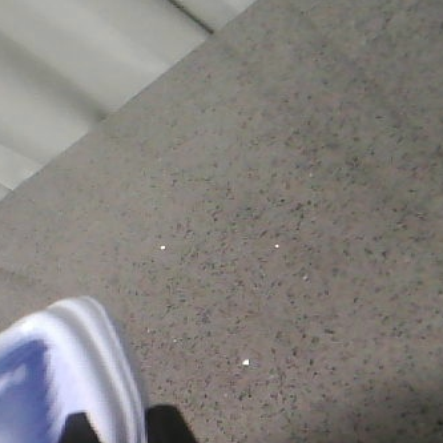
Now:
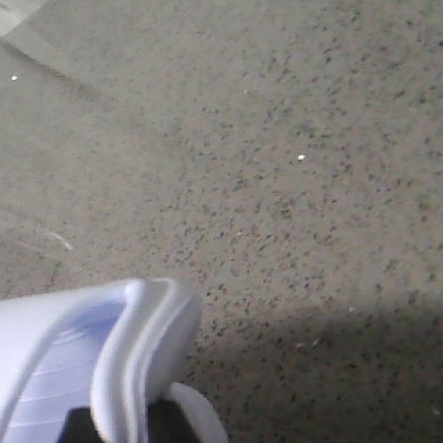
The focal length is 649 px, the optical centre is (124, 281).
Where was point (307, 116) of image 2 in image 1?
[208, 256]
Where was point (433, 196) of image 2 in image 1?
[294, 289]
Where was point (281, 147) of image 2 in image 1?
[194, 278]
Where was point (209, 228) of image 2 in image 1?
[152, 342]
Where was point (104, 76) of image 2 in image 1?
[48, 254]
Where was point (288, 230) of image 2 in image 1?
[208, 330]
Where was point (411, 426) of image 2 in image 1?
[308, 429]
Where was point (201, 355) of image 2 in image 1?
hidden
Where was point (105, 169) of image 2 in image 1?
hidden
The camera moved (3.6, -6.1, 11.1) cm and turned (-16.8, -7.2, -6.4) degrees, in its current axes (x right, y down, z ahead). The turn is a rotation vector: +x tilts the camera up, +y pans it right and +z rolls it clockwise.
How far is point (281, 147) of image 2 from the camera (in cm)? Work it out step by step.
Match in image 1: (194, 278)
Lens distortion: small
Without the rotation = (194, 278) rotated by (16.8, 7.2, 6.4) degrees = (295, 93)
Disparity in y = 93 - 147 = -54 px
Pixels from centre = 93 - 281 = -188 px
Depth = (focal length · move down - pixels from centre · move ahead) / disparity = (649 · (-6.1) - (-188) · 11.1) / (-54) = (-3958.9 - (-2086.8)) / (-54) = -1872.1 / (-54) = 34.7 cm
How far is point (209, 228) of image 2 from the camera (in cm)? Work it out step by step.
Match in image 1: (152, 342)
Lens distortion: small
Without the rotation = (152, 342) rotated by (16.8, 7.2, 6.4) degrees = (240, 157)
Disparity in y = 157 - 228 = -71 px
Pixels from centre = 157 - 281 = -124 px
Depth = (focal length · move down - pixels from centre · move ahead) / disparity = (649 · (-6.1) - (-124) · 11.1) / (-71) = (-3958.9 - (-1376.4)) / (-71) = -2582.5 / (-71) = 36.4 cm
